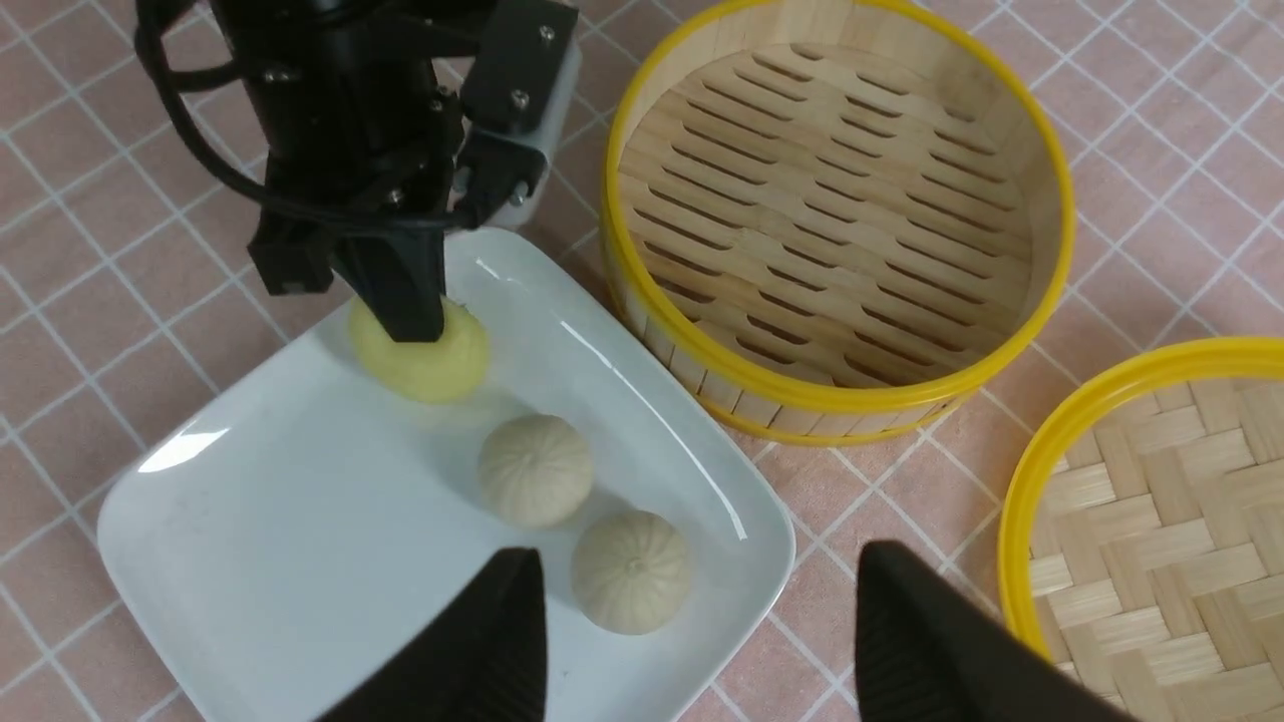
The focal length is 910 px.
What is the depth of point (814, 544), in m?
0.433
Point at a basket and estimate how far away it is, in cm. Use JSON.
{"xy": [840, 209], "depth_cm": 47.3}
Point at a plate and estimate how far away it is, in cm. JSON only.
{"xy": [301, 532], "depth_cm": 41.8}
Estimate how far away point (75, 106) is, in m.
0.491
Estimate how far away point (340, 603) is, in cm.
40.9
